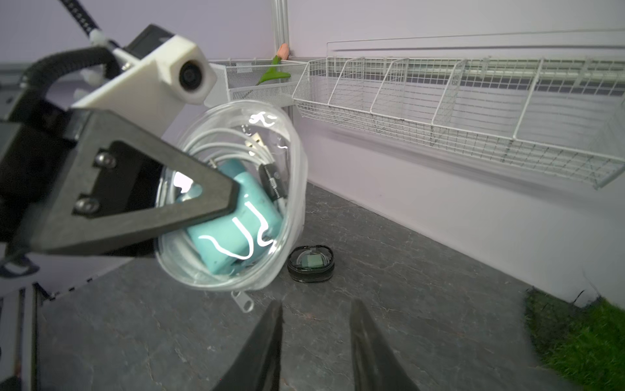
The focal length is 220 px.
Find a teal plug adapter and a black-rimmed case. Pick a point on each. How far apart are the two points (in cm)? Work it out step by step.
Teal plug adapter: at (236, 233), depth ≈ 10.1 cm
Black-rimmed case: at (311, 259), depth ≈ 48.5 cm
Offset in the image plane ≈ 12.8 cm
Depth offset = 48.5 - 10.1 = 38.4 cm
Distance = √(offset in the image plane² + depth offset²) = √(12.8² + 38.4²) = 40.5 cm
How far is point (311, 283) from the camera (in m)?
0.476
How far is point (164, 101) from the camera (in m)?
0.139
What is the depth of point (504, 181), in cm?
45.7
